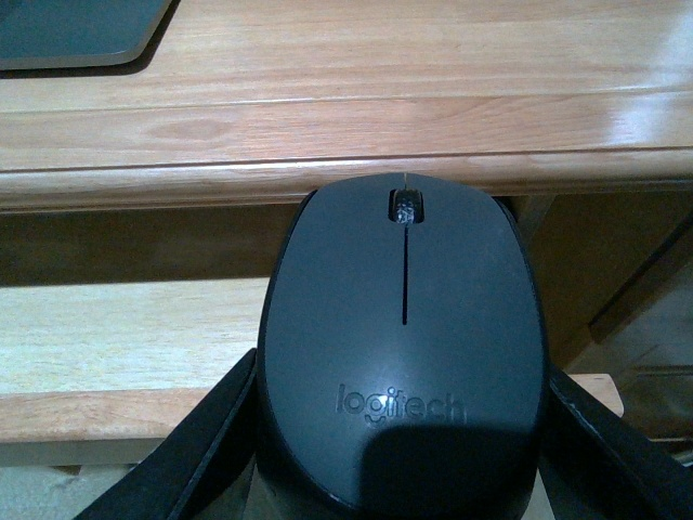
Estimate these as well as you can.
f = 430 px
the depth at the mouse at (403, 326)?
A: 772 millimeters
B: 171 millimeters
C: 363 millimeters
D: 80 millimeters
D
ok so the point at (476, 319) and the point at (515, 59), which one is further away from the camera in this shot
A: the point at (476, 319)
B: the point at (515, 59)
B
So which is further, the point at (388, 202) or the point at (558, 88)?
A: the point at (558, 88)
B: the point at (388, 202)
A
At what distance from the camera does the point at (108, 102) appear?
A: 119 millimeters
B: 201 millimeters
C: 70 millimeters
B
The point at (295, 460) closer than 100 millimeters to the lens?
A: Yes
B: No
A
